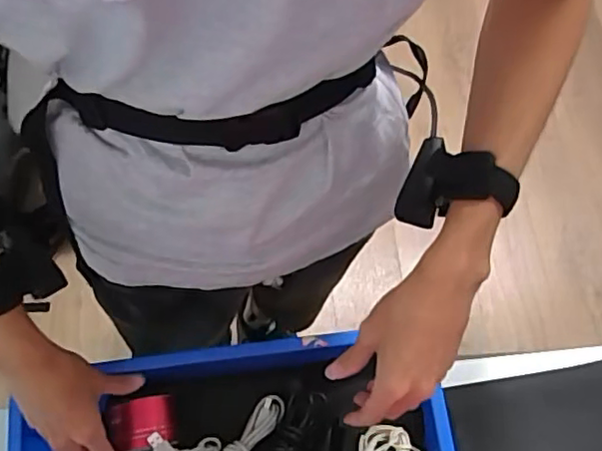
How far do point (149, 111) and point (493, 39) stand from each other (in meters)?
0.260

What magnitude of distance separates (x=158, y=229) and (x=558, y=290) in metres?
1.245

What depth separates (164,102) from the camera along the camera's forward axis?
0.403 metres

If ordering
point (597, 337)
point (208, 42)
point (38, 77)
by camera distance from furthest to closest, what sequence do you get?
point (597, 337) → point (38, 77) → point (208, 42)

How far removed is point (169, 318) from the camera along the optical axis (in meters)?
0.706

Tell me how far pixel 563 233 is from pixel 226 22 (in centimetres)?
145.3

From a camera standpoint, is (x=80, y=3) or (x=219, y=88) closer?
(x=80, y=3)

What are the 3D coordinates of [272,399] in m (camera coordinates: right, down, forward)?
(-0.032, 0.191, 0.656)

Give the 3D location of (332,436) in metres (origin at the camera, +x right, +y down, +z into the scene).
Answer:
(0.032, 0.213, 0.606)

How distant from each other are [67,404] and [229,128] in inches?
11.52

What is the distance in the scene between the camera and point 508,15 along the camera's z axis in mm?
443

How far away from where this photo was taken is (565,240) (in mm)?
1567

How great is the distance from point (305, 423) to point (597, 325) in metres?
1.103

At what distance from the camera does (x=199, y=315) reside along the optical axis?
716 mm

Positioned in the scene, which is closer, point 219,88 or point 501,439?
point 219,88

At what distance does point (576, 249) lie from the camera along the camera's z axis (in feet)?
5.106

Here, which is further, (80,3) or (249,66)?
(249,66)

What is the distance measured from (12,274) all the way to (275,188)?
23.1cm

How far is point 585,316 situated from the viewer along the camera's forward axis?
4.858ft

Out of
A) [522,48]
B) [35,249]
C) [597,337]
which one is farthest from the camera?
[597,337]

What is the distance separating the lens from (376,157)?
1.710 ft

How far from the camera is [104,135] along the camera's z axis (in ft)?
1.556

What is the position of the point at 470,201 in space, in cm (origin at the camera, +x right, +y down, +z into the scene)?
(12.3, -1.8, 44.3)
